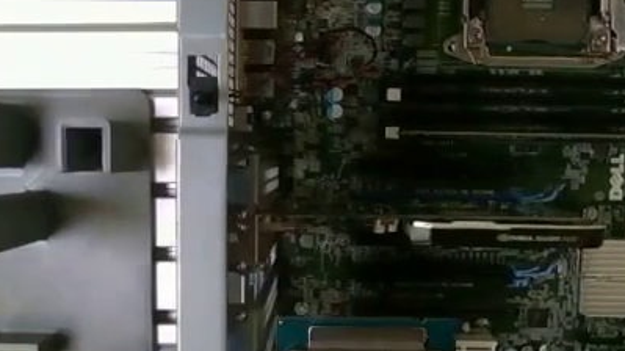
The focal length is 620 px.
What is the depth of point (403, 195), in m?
0.36
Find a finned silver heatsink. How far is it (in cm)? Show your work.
Location: (622, 279)
Edges: (620, 240), (620, 317)
Apparent size = 317 − 240 = 77 px
True size ≈ 4.5 cm
Depth = focal length × true size / apparent size = 620 × 4.5 / 77 = 36.2 cm
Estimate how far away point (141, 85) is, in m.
0.38
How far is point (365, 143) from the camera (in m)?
0.35
